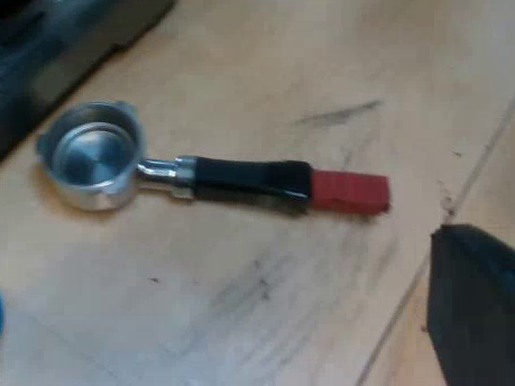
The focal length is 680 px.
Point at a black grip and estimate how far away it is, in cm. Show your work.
Location: (221, 178)
Edges: (194, 178), (311, 183)
Size in the image = sqrt((311 - 194)^2 + (183 - 178)^2) = 117 px
True size ≈ 6.9 cm
Distance = focal length * true size / size in the image = 680 * 6.9 / 117 = 40.1 cm
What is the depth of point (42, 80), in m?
0.41
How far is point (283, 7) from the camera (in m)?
0.53
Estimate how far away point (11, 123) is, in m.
0.40
